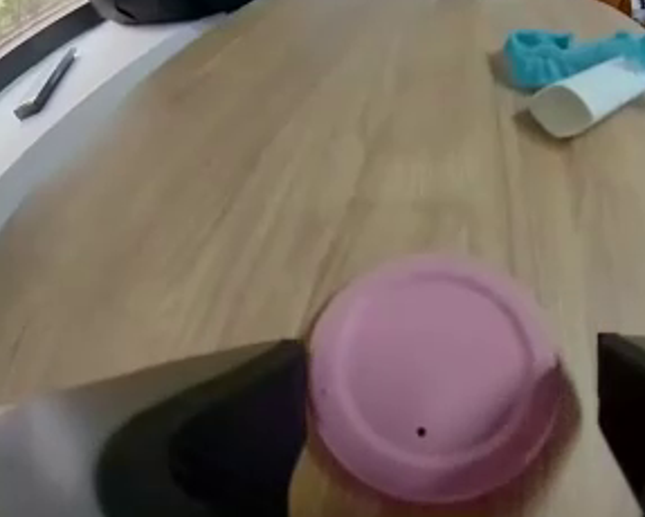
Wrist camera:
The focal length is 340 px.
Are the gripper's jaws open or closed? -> Open
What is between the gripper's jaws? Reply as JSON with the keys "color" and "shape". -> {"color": "pink", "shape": "round"}
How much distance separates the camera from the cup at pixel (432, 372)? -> roughly 11.1 centimetres
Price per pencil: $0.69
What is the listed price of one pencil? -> $0.69
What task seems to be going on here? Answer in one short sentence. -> The gripper seems to be lining up to grasp an item on the table.
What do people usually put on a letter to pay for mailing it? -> A postage stamp
